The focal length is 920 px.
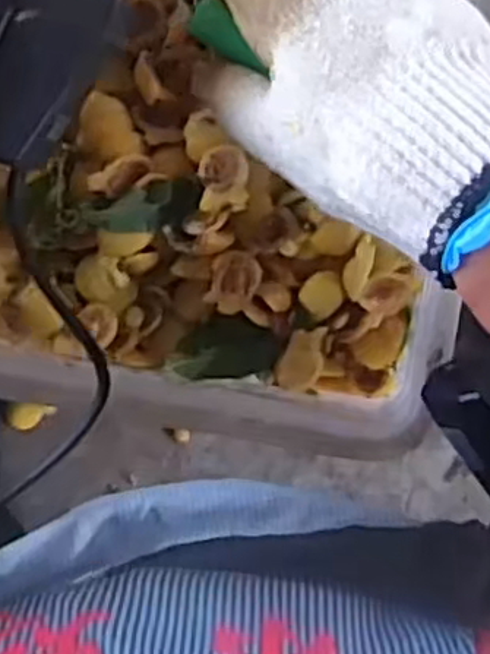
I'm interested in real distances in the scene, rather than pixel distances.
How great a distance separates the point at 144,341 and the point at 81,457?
0.25 metres

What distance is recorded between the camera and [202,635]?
0.29m

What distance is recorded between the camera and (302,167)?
29.2cm

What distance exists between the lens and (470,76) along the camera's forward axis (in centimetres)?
27.0

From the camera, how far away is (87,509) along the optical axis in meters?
0.42

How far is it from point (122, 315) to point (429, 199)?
0.39 m

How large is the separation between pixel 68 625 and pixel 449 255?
0.16m

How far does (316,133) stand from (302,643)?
0.16 metres

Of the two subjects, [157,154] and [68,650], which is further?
[157,154]

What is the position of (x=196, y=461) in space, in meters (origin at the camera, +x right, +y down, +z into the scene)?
(-0.041, 0.117, 0.827)

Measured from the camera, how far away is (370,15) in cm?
27.9

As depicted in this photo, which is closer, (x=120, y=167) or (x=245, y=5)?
(x=245, y=5)

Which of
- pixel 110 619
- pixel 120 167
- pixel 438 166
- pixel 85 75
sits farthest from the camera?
pixel 120 167

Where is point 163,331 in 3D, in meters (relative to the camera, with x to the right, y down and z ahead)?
(-0.054, 0.002, 0.625)

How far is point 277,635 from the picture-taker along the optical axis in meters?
0.29

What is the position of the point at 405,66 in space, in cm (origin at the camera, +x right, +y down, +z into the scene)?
(4.9, -7.9, 27.0)

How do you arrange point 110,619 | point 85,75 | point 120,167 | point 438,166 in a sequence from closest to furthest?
1. point 438,166
2. point 110,619
3. point 85,75
4. point 120,167

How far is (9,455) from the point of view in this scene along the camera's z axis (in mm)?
845

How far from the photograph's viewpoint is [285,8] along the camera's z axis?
28.8 cm

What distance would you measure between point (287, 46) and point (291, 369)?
0.35 meters

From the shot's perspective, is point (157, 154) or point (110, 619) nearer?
point (110, 619)

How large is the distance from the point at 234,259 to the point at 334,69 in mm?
340

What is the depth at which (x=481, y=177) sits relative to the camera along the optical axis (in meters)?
0.25
